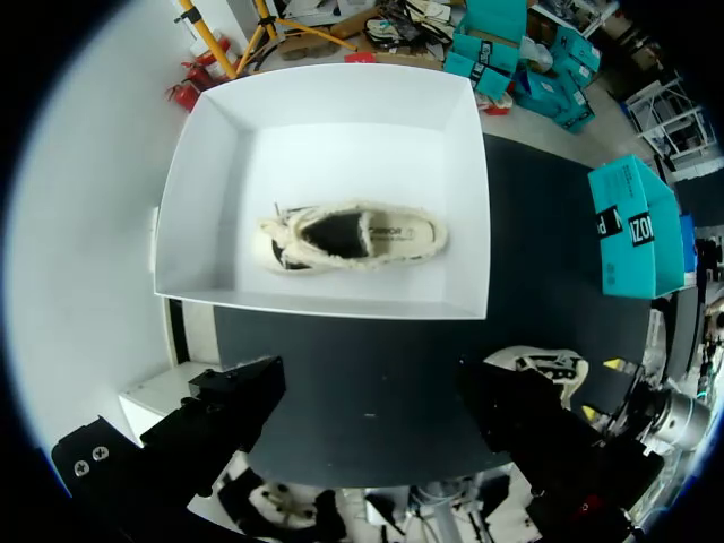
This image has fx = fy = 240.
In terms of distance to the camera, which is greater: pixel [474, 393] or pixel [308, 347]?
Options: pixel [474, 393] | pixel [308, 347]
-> pixel [308, 347]
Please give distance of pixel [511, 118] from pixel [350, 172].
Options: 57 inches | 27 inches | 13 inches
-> 57 inches
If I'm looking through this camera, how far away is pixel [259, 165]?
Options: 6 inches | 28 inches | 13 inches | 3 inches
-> 13 inches
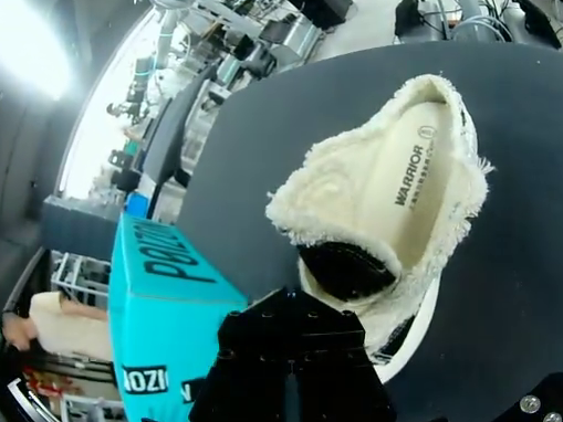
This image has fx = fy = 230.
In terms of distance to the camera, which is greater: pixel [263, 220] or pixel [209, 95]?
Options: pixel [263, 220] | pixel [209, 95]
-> pixel [209, 95]
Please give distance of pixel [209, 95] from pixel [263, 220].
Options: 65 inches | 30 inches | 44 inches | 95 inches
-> 44 inches
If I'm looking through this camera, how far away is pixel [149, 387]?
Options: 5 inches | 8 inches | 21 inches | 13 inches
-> 8 inches
